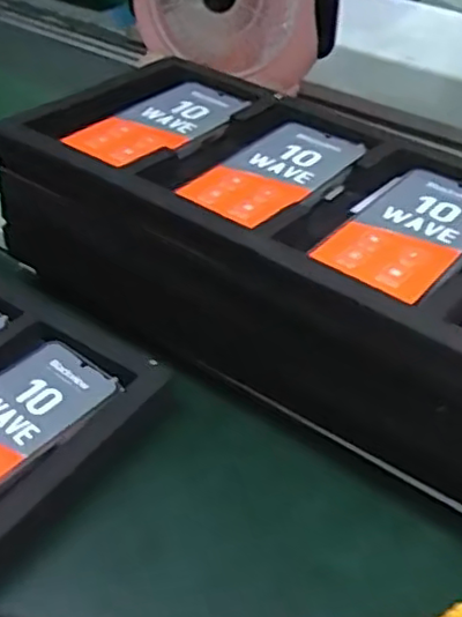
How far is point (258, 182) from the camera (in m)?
0.557
